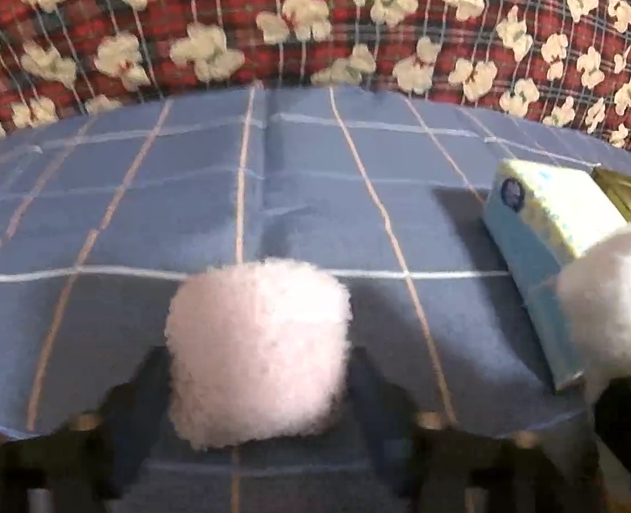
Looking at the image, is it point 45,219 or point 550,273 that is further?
point 45,219

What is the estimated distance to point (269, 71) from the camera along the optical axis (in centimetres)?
33.7

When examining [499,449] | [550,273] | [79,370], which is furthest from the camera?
[550,273]

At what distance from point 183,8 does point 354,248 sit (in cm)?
28.9

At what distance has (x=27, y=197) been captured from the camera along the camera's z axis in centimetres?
20.4

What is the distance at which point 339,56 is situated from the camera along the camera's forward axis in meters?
0.34

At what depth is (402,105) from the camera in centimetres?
34.9

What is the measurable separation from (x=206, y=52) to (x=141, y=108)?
9.6 cm

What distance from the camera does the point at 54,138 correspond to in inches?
11.00

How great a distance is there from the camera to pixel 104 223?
186 millimetres

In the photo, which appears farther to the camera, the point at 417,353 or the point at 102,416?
the point at 417,353

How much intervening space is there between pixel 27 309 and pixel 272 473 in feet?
0.49

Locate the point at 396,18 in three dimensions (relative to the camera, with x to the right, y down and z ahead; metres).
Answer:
(0.101, -0.259, 0.306)

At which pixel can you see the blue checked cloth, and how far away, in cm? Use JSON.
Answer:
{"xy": [98, 231], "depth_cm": 18.1}

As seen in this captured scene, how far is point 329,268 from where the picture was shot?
0.580 feet

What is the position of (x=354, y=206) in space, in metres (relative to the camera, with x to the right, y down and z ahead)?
(0.025, -0.031, 0.216)

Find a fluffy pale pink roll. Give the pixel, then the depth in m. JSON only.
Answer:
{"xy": [259, 352], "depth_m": 0.102}

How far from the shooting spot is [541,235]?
154 mm

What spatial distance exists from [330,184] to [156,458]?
7.51 inches
